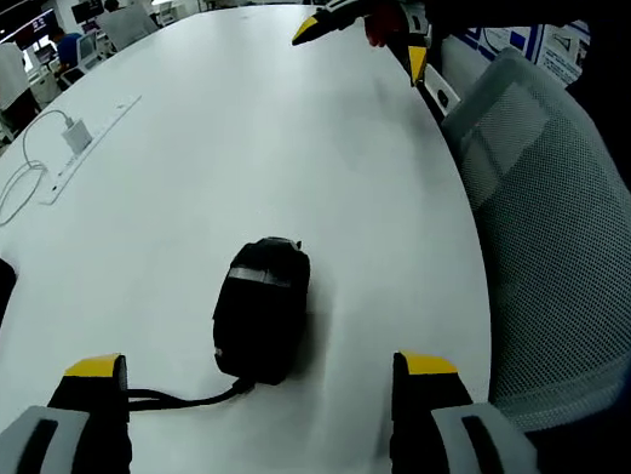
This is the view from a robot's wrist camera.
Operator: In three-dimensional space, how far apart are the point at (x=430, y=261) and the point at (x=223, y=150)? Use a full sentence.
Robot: Going straight from the point at (x=430, y=261) to the point at (x=223, y=150) covers 26.9 centimeters.
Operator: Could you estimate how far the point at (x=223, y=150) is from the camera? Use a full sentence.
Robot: From the lens, the point at (x=223, y=150) is about 29.5 centimeters away.
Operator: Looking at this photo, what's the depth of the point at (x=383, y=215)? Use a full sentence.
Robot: Measured from the camera, the point at (x=383, y=215) is 25.8 centimeters away.
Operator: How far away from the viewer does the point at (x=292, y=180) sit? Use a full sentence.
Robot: Relative to the camera, the point at (x=292, y=180) sits at a depth of 27.5 centimeters.
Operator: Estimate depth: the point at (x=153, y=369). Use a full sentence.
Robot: In this image, the depth of the point at (x=153, y=369) is roughly 16.0 centimeters.
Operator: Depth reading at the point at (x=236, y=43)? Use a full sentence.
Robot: The camera is separated from the point at (x=236, y=43) by 57.3 centimeters.
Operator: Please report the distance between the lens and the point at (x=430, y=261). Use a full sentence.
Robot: The camera is separated from the point at (x=430, y=261) by 23.5 centimeters.
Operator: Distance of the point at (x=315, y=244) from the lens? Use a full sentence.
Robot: The range from the camera to the point at (x=315, y=244) is 23.4 centimeters.
